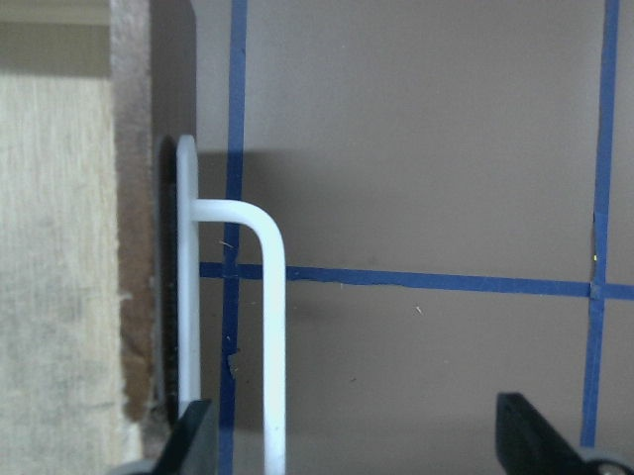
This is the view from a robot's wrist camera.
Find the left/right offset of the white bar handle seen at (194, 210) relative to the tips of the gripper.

5.3cm to the left

